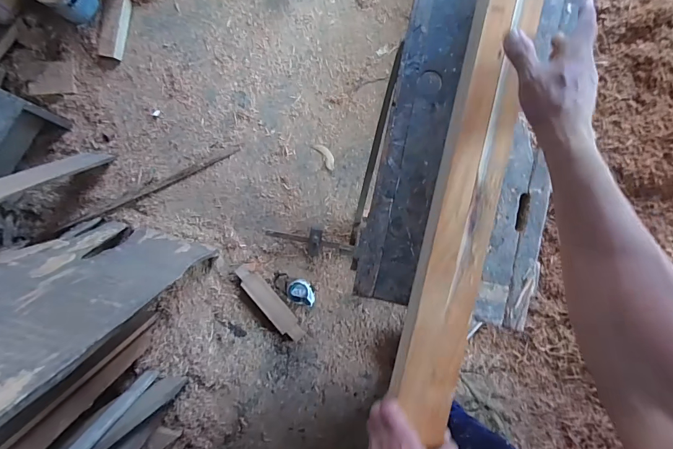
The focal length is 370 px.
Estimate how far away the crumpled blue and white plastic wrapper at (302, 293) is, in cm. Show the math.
Opposite edges: (286, 293), (315, 293)
Physical span ≈ 8.0 cm
Span in the image = 315 − 286 = 29 px
Depth = focal length × physical span / span in the image = 370 × 8.0 / 29 = 102.1 cm
